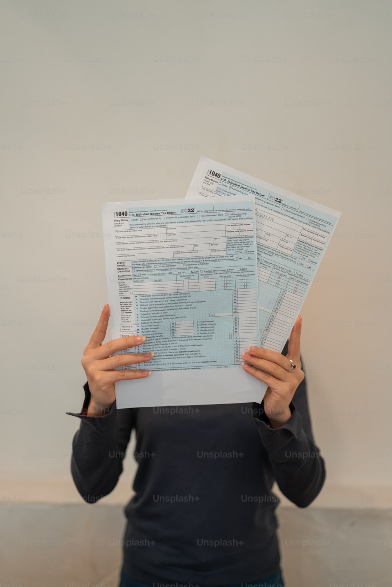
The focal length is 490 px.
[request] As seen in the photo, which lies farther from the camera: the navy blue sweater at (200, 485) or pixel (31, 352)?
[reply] pixel (31, 352)
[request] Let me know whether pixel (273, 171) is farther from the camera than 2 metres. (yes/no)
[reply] No.
